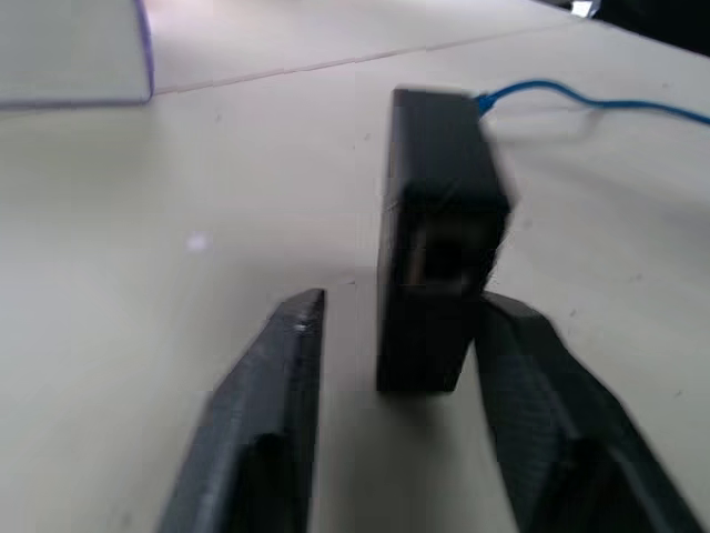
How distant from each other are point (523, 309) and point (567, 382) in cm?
2.4

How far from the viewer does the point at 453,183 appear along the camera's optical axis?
0.239ft

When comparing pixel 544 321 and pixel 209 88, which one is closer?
pixel 544 321

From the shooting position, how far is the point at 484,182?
2.88 inches

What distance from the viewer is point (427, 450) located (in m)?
0.092

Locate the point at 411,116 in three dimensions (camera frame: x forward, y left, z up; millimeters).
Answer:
(90, -11, 31)

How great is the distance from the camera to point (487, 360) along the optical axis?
91 mm

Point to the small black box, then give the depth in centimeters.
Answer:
(435, 240), 7.6 centimeters

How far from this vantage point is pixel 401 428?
0.095 m

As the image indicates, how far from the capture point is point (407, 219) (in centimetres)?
7.4

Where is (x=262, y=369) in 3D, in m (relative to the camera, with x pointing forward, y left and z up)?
(0.070, 0.015, -0.016)

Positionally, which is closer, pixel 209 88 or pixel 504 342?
pixel 504 342

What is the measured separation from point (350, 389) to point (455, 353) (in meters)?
0.025

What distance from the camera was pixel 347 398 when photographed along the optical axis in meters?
0.097

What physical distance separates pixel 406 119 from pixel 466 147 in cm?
1.5

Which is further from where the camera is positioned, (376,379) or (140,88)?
(140,88)

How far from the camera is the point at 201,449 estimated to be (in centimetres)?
6.1

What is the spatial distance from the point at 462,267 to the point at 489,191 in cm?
1.4
